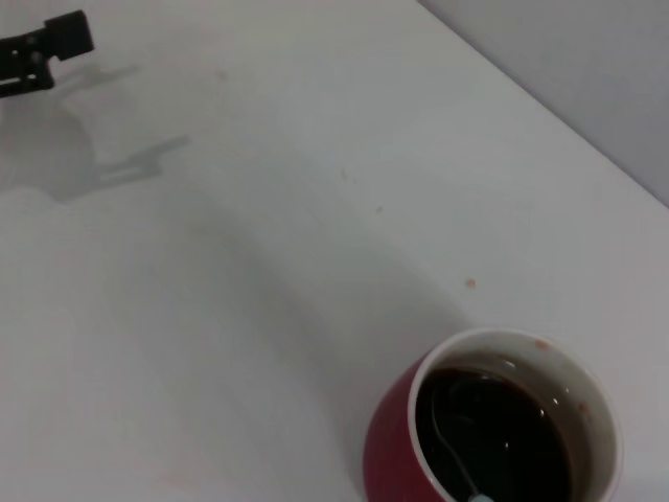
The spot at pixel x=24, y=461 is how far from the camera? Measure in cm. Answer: Estimated at 28.0 centimeters.
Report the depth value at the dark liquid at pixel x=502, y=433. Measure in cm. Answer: Roughly 28.4 centimeters from the viewpoint.
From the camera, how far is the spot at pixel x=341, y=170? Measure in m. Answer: The spot at pixel x=341, y=170 sits about 0.391 meters away.
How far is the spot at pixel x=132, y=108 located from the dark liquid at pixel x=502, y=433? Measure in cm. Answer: My estimate is 28.7 centimeters.
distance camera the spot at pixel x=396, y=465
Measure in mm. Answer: The spot at pixel x=396, y=465 sits about 238 millimeters away.
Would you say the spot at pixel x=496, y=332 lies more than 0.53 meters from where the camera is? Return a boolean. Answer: false
